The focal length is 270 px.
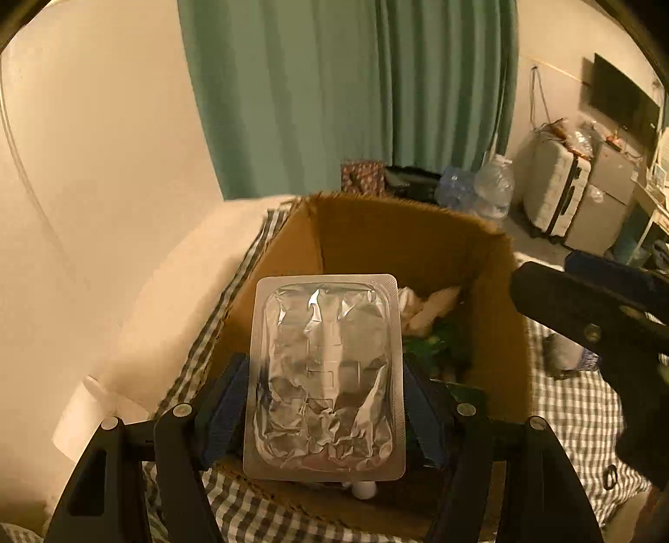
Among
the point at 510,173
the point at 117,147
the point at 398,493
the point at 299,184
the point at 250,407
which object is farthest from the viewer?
the point at 510,173

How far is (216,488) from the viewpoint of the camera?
0.606 ft

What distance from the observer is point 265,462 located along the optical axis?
3.22 inches

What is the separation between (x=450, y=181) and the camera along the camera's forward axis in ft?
4.577

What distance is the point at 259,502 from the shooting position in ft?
0.591

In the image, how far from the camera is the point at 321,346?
0.109m

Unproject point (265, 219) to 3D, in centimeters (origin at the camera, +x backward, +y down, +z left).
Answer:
(-48.5, -10.0, 13.0)

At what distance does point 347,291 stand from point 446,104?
193.0 centimetres

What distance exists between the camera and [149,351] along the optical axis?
302 millimetres

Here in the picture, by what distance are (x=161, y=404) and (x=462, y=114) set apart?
2.058 meters

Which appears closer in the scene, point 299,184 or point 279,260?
point 279,260

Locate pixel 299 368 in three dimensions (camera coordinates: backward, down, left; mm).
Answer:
(-103, 40, 14)

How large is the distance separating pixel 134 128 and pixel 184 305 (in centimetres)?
29.4

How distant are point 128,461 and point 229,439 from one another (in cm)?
3.8

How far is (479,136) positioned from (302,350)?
6.589 ft

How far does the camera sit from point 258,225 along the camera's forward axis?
478 millimetres

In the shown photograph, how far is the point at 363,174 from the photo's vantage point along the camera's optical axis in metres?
1.460

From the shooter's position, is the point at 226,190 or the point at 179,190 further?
the point at 226,190

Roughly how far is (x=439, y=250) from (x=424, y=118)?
1.767 meters

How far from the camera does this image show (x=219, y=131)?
56.5 cm

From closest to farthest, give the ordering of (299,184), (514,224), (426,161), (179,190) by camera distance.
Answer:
(179,190) → (299,184) → (514,224) → (426,161)

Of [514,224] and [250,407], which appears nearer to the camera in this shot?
[250,407]

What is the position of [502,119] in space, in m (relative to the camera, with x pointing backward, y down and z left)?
(-1.318, -1.045, -1.145)
